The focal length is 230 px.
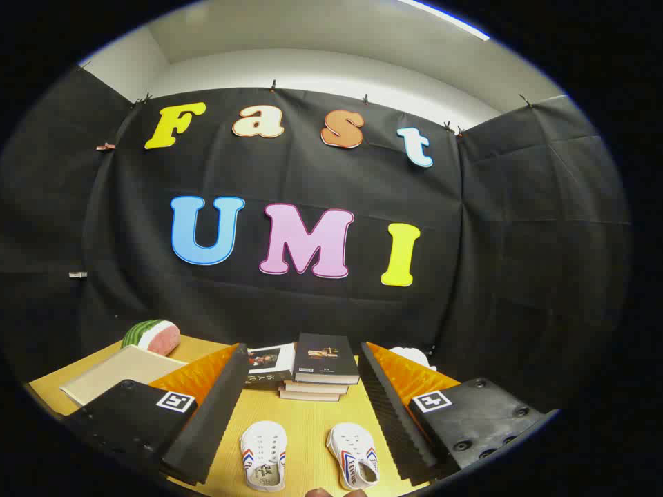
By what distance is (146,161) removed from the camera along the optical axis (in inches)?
29.66

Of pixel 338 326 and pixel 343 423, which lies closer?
pixel 343 423

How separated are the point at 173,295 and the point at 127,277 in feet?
0.911

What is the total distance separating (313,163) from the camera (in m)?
0.928

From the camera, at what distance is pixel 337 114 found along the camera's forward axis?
0.965m

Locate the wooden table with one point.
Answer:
[309, 424]

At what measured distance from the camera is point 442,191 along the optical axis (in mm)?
1052

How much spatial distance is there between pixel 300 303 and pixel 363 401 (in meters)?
0.525

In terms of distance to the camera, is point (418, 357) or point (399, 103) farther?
point (399, 103)

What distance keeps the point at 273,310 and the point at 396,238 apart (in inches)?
25.36

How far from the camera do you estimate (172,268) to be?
79.2 cm

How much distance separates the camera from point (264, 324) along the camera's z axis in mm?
861

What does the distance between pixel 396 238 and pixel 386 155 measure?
1.531 ft

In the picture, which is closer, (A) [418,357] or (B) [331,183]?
(A) [418,357]

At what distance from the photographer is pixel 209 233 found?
2.745 ft

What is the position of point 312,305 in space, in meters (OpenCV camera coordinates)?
(-0.076, 0.269, 0.906)

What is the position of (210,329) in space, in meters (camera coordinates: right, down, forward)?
(-0.506, 0.395, 0.807)

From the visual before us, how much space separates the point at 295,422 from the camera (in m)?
0.366
